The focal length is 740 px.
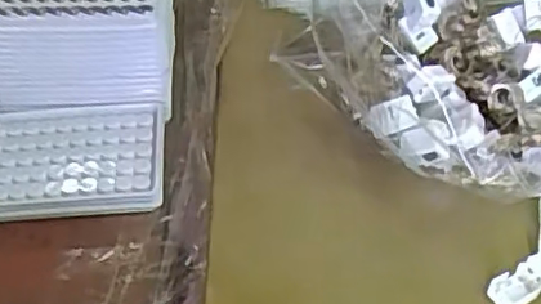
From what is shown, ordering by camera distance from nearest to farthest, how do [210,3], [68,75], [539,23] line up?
1. [539,23]
2. [68,75]
3. [210,3]

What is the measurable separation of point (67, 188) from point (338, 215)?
179 millimetres

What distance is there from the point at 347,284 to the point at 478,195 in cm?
10.2

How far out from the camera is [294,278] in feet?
1.358

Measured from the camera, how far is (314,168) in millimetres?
474

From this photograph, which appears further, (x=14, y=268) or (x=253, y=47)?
(x=253, y=47)

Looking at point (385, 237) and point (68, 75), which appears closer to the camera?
point (385, 237)

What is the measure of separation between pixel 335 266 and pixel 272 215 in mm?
56

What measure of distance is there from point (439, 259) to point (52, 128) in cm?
28.7

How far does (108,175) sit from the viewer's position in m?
0.494

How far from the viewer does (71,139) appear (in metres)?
0.522

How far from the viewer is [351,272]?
0.412 meters

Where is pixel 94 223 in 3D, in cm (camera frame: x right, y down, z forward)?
(-11.6, 4.7, 49.0)

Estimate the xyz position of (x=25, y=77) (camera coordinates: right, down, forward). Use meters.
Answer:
(-0.175, -0.053, 0.530)

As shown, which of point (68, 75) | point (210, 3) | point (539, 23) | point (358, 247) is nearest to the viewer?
point (358, 247)

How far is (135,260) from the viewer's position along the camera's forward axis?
46.5 centimetres

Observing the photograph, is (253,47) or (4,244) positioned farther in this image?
(253,47)

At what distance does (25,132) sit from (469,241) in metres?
0.313

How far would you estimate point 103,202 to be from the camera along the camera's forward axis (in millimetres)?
481

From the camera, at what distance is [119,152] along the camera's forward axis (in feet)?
1.664

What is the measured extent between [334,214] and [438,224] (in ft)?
0.202

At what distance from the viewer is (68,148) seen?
51.5cm

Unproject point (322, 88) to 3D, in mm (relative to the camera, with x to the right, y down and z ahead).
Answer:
(36, -44, 517)
